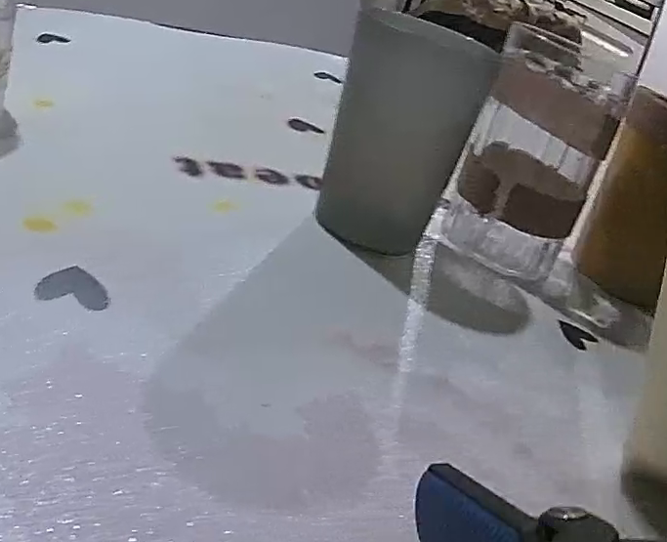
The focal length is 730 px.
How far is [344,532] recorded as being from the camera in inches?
8.04

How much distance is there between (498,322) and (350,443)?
0.456ft

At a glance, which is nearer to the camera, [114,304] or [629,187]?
[114,304]

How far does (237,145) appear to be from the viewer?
446mm

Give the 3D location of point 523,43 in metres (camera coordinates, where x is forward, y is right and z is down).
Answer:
(0.370, 0.105, -0.121)

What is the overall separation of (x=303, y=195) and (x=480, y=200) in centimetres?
9.9

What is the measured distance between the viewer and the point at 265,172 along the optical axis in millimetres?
420

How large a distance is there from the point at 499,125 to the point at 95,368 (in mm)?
254

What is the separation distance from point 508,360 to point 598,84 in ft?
0.51

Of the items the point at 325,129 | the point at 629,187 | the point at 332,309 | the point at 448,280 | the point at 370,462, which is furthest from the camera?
the point at 325,129

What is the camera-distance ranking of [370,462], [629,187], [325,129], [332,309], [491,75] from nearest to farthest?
[370,462] < [332,309] < [491,75] < [629,187] < [325,129]

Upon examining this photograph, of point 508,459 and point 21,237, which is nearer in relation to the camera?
point 508,459

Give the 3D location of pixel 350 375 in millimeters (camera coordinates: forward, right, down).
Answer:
(274, 7, 39)

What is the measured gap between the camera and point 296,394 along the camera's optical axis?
0.25 m

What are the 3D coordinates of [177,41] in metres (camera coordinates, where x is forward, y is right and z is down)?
(0.633, -0.137, -0.211)

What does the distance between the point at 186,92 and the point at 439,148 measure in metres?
0.23

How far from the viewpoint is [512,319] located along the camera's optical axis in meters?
0.36

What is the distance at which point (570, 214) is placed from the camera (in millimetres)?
394

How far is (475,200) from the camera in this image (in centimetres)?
40.0

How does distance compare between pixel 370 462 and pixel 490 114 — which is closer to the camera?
pixel 370 462

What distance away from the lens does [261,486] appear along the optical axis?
0.21 meters

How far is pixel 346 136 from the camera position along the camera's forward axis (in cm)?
35.1

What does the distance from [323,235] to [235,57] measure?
13.27 inches
